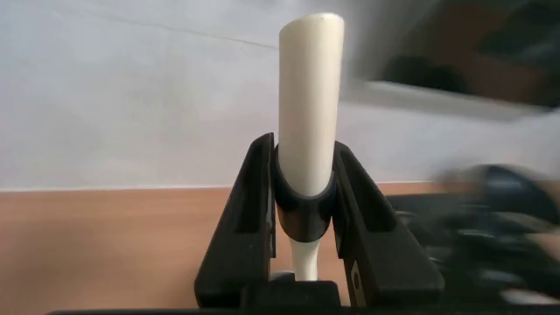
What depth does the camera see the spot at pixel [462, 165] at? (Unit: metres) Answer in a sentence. The camera is separated from the spot at pixel [462, 165] by 1.243 metres.
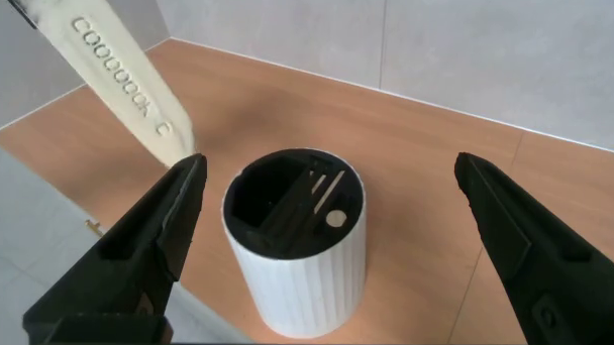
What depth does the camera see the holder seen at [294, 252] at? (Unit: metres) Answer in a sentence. The camera is separated from the holder seen at [294, 252] by 0.304 metres.
